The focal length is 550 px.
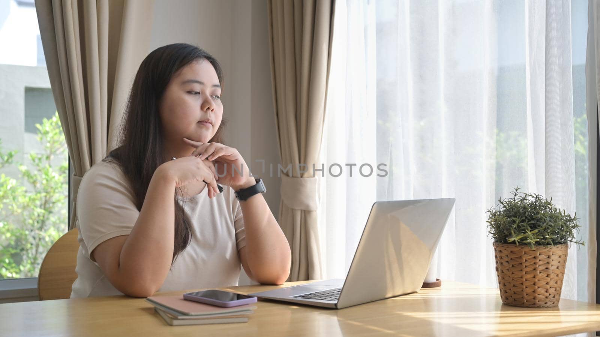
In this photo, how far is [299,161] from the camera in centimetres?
273

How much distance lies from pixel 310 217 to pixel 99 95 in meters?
1.16

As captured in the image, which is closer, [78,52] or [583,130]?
[583,130]

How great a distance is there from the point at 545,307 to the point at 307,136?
64.4 inches

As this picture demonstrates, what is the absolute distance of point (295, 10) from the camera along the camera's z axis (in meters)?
2.73

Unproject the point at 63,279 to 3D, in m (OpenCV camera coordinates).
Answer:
(-0.78, 0.37, 1.84)

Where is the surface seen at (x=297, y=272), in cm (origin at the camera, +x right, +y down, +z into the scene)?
(-1, 51, 272)

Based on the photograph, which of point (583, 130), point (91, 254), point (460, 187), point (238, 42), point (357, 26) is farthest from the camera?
point (238, 42)

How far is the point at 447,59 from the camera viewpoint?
2.05 meters

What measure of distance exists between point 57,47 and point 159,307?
1.90 meters

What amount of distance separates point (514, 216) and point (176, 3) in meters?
2.41

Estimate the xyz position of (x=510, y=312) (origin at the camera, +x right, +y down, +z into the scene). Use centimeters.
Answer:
(43, 29, 112)

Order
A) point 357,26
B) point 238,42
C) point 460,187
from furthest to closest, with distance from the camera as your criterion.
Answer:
1. point 238,42
2. point 357,26
3. point 460,187

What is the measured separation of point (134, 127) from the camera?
1639 millimetres

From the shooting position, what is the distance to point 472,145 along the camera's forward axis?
1960 millimetres

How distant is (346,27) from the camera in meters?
2.61

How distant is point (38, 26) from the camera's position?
105 inches

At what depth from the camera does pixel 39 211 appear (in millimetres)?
2818

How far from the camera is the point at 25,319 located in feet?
3.35

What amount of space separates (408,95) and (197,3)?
1.52m

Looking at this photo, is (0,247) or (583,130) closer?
(583,130)

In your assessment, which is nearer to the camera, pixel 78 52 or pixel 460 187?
pixel 460 187

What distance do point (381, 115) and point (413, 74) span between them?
0.81 feet
